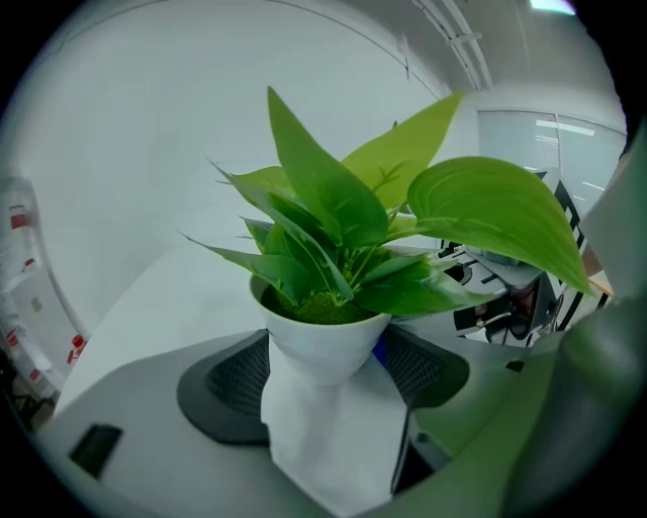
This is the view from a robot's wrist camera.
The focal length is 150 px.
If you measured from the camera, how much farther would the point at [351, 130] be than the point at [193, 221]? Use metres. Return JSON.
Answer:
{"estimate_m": 0.186}
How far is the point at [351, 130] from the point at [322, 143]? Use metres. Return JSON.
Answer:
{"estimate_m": 0.207}
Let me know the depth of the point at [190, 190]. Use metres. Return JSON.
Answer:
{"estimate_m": 0.448}
